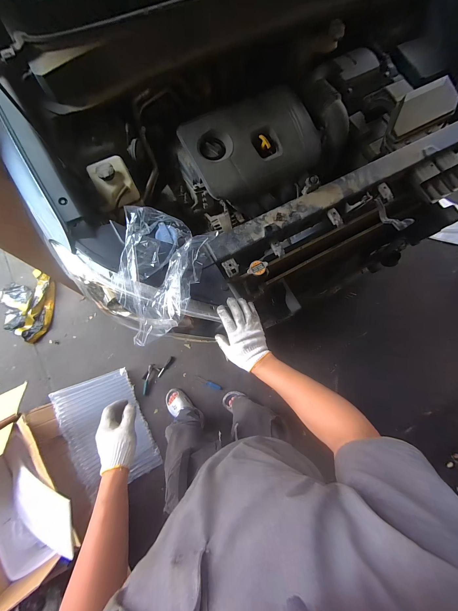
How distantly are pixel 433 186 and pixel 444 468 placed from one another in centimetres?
180.2

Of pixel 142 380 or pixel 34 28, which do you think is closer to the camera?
pixel 34 28

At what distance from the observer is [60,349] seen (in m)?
1.555

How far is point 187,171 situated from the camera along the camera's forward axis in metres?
0.802

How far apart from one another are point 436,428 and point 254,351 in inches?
70.95

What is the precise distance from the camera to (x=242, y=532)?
0.771 feet

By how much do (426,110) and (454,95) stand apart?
0.407ft

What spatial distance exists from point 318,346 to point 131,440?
55.16 inches

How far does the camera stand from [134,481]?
4.375ft

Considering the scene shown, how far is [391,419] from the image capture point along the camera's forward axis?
171.8 centimetres

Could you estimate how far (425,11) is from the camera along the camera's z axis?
957 mm

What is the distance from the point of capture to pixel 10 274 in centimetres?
161.8

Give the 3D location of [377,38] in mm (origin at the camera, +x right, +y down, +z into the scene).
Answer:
(578, -1041, 899)

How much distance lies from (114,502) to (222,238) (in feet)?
2.108

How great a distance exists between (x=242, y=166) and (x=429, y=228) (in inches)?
30.22

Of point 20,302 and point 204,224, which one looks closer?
point 204,224

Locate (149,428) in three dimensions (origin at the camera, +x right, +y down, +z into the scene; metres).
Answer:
(-0.497, 0.774, 1.448)

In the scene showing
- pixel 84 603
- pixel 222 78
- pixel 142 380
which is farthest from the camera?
pixel 142 380

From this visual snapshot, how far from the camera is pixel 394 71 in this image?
90.0cm

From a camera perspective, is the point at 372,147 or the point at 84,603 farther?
the point at 372,147

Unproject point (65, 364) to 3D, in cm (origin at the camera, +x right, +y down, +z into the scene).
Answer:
(-109.6, 39.7, 154.8)

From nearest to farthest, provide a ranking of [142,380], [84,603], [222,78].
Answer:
[84,603] → [222,78] → [142,380]

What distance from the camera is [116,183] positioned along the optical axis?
710mm
